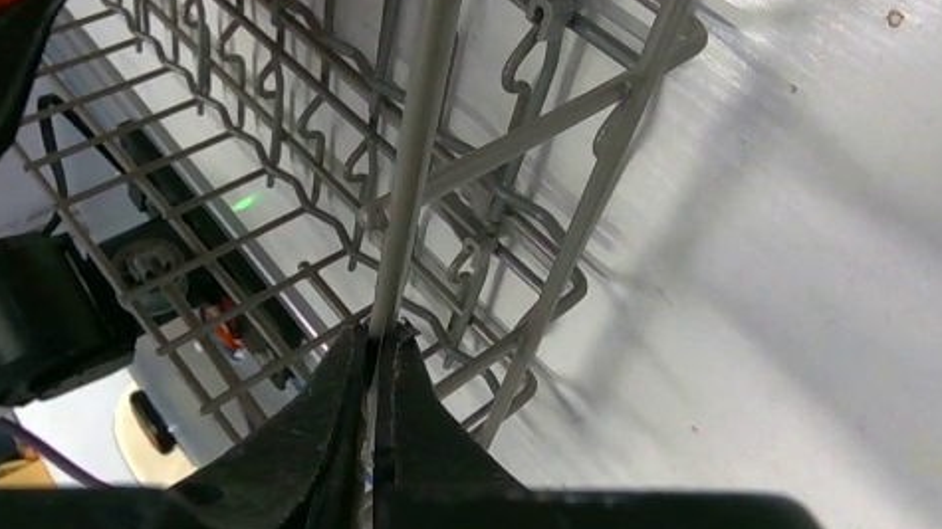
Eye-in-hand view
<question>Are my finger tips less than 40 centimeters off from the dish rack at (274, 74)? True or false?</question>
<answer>true</answer>
